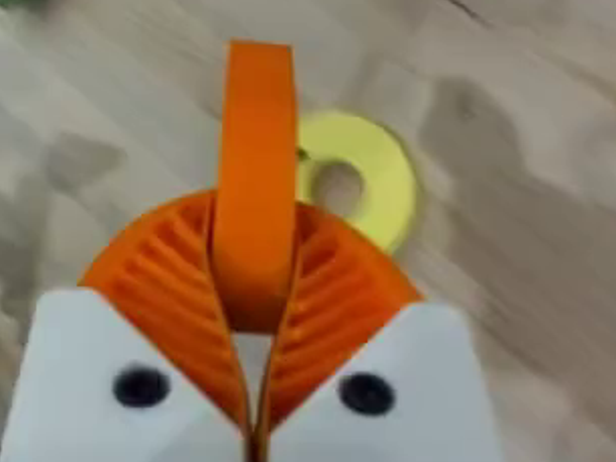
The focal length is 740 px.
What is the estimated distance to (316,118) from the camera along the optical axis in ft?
1.46

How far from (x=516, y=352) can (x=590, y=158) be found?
0.371 feet

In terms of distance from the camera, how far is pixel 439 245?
433 millimetres

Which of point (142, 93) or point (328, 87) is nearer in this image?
point (328, 87)

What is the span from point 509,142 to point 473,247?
6.2cm

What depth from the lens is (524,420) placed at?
0.43 m

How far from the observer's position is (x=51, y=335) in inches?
5.75

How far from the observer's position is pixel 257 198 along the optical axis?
0.18 metres

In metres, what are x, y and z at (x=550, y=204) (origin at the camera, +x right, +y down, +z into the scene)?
(0.129, -0.015, 0.414)

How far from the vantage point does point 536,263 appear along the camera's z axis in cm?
41.9

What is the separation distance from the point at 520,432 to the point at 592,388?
0.05 m

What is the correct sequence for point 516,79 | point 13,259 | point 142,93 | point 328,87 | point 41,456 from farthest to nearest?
1. point 13,259
2. point 142,93
3. point 328,87
4. point 516,79
5. point 41,456

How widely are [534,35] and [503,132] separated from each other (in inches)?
2.12

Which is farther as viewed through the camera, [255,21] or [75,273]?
[75,273]

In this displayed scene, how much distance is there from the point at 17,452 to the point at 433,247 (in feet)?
1.10

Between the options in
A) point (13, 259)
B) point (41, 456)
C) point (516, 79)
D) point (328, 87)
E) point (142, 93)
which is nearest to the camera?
point (41, 456)

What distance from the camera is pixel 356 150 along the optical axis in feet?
1.40

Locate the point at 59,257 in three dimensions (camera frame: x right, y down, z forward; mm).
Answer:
(-178, 19, 515)

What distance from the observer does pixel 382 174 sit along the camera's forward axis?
0.42 m

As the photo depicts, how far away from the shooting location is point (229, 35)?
0.46m

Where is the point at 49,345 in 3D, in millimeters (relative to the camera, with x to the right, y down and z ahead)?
(-52, 23, 144)

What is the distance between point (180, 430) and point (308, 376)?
0.03 meters

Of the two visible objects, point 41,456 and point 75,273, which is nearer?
point 41,456
